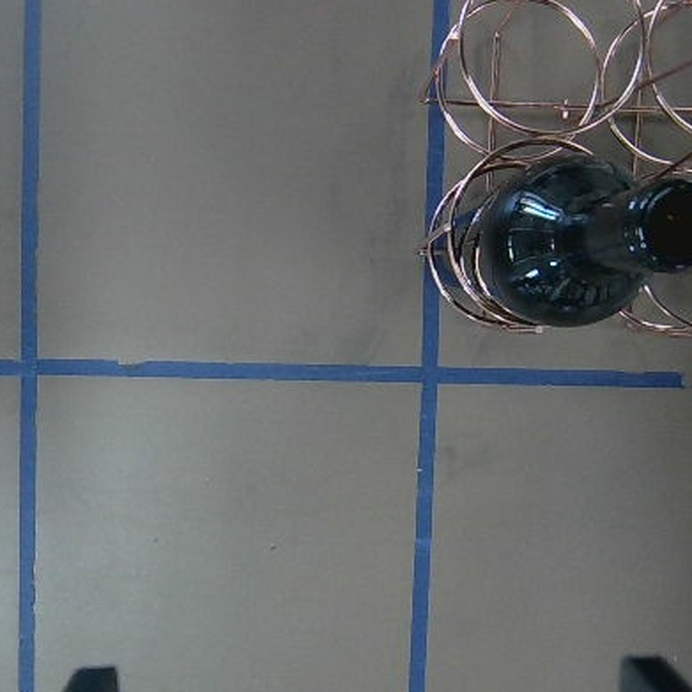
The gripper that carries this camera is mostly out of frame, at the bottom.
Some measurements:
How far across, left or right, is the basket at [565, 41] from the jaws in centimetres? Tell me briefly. About 14.3cm to the right.
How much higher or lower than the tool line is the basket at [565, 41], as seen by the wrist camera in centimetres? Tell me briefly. 22.8cm up in the tool frame.
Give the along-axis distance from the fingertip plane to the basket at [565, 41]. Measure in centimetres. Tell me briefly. Looks like 34.7cm.
